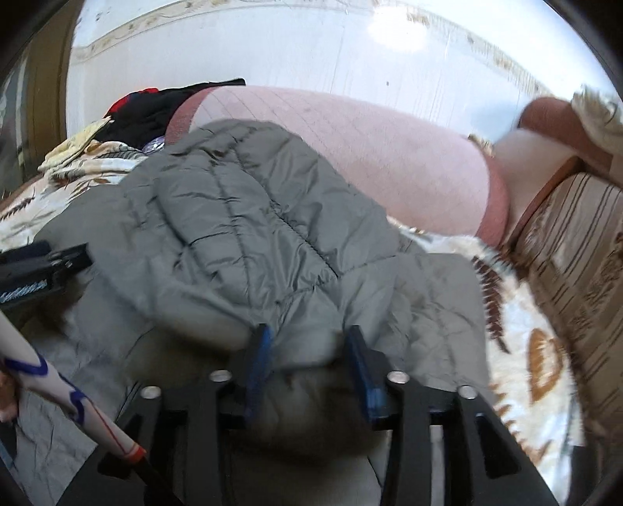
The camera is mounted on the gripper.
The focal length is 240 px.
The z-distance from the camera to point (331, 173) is 20 centimetres.
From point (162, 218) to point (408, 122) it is 48 centimetres.
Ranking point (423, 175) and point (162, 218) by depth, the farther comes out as point (423, 175).
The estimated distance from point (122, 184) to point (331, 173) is 19 centimetres.
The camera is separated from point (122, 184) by 16 centimetres.
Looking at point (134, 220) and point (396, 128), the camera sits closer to point (134, 220).
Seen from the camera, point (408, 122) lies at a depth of 40 centimetres.
